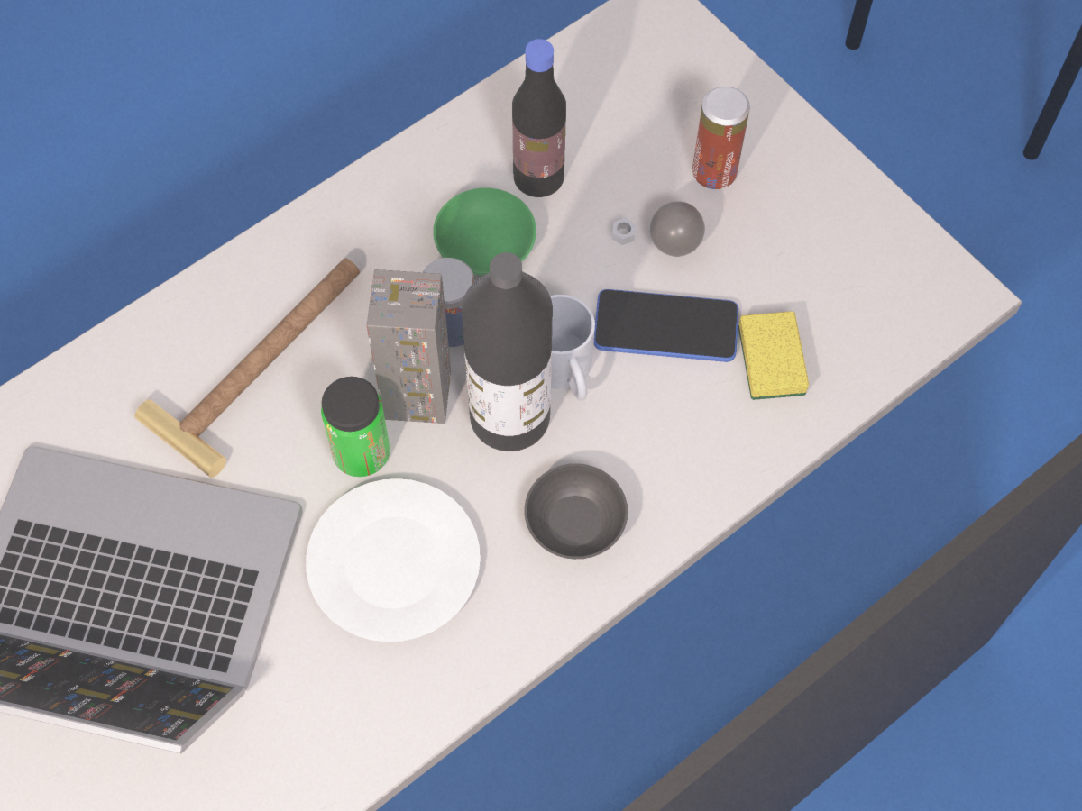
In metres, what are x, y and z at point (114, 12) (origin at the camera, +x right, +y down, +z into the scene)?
(-0.786, -0.724, 2.994)

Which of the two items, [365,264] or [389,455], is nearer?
[389,455]

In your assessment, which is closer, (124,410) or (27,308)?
(124,410)

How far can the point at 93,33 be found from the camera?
2.97m

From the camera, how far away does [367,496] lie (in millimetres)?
1719

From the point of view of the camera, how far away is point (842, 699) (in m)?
1.72

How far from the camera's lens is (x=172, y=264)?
2.75 m

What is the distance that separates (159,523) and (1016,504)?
34.09 inches

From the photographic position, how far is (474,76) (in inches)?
115.46

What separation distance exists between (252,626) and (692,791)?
19.18 inches

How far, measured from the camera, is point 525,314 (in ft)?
5.03

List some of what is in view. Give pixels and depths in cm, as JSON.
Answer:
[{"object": "bottle", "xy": [508, 355], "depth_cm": 156.1}, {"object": "can", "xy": [720, 137], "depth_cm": 181.3}]

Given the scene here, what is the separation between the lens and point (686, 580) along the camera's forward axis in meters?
2.50

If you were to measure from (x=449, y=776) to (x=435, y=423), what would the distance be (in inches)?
31.18

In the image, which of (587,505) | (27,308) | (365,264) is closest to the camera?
(587,505)

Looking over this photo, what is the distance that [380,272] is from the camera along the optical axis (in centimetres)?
161.3

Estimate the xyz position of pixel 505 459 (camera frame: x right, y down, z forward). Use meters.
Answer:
(-0.038, 0.058, 1.753)

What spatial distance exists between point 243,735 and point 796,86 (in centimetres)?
176.1
